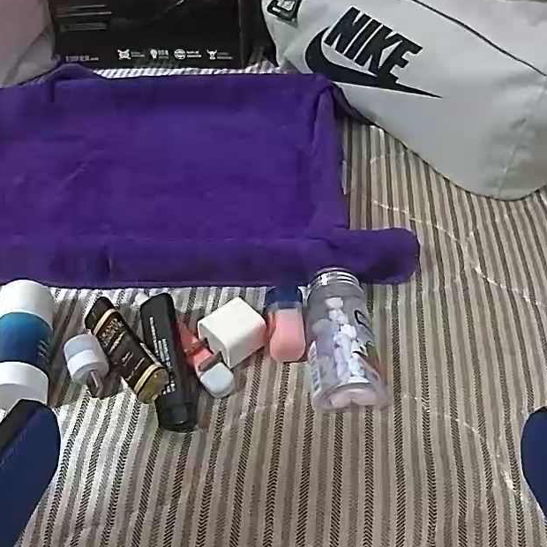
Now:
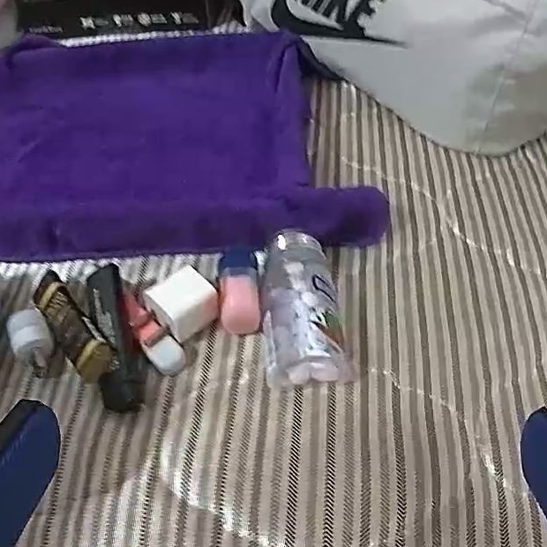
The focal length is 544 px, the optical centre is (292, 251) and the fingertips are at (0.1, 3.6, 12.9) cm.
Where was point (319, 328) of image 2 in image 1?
[361, 357]
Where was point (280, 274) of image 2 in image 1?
[323, 308]
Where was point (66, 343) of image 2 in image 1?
[123, 367]
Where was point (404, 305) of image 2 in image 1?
[433, 338]
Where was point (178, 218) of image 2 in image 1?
[222, 252]
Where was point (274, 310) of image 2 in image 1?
[318, 340]
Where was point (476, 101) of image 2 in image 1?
[498, 151]
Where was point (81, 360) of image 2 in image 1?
[139, 383]
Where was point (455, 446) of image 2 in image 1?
[479, 465]
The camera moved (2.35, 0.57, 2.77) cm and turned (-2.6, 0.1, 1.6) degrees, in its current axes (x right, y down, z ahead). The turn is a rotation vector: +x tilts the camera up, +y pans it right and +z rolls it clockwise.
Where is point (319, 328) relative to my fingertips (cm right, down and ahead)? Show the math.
Match in image 1: (361, 357)
Lens distortion: small
With the camera's turn undone = (361, 357) rotated by (2.6, -0.1, -1.6) degrees = (362, 330)
Disparity in x = 362 - 319 = 43 px
Pixels from centre = 362 - 292 = 70 px
Depth = (focal length * move right - pixels from centre * move ahead) / disparity = (544 * 2.35 - 70 * 2.77) / 43 = (1278.4 - 193.9) / 43 = 1084.5 / 43 = 25.2 cm
Right of the camera = (x - centre x) * depth / focal length = (319 - 292) * 25.2 / 544 = 1.3 cm
Down from the camera = (y - centre y) * depth / focal length = (328 - 251) * 25.2 / 544 = 3.6 cm
From the fingertips = (right, down, depth) - fingertips = (1.3, 3.6, 25.2) - (0.1, 3.6, 12.9) = (1.2, 0.0, 12.3) cm
Between the fingers? no
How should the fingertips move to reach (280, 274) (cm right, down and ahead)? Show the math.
Match in image 1: (323, 308)
Lens distortion: small
With the camera's turn undone = (323, 308) rotated by (2.6, -0.1, -1.6) degrees = (323, 282)
Disparity in x = 323 - 280 = 43 px
Pixels from centre = 323 - 292 = 31 px
Depth = (focal length * move right - pixels from centre * move ahead) / disparity = (544 * 2.35 - 31 * 2.77) / 43 = (1278.4 - 85.87) / 43 = 1192.53 / 43 = 27.7 cm
Right of the camera = (x - centre x) * depth / focal length = (280 - 292) * 27.7 / 544 = -0.6 cm
Down from the camera = (y - centre y) * depth / focal length = (274 - 251) * 27.7 / 544 = 1.2 cm
From the fingertips = (right, down, depth) - fingertips = (-0.6, 1.2, 27.7) - (0.1, 3.6, 12.9) = (-0.7, -2.4, 14.8) cm
Between the fingers? no
